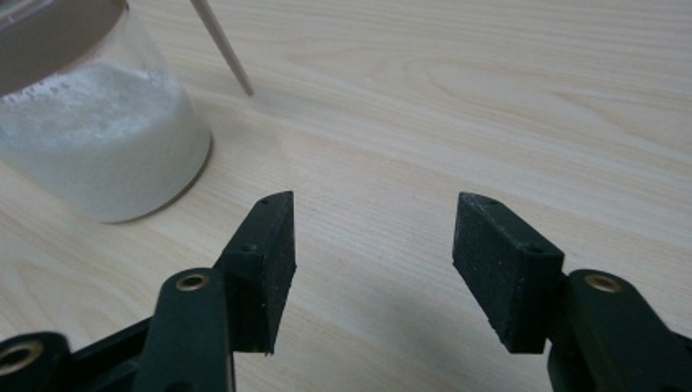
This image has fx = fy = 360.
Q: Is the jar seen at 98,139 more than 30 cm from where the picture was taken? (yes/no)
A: No.
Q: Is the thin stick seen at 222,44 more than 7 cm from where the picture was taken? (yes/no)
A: Yes.
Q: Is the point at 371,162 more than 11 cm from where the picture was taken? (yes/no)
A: Yes.
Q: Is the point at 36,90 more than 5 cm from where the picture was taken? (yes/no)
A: Yes.
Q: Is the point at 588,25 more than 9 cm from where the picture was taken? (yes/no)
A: Yes.
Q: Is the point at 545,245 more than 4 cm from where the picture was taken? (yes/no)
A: Yes.
